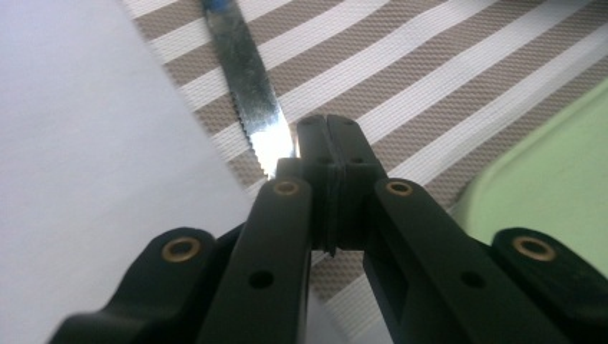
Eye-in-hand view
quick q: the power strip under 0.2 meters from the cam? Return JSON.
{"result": null}
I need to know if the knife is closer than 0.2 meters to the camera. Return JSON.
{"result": true}
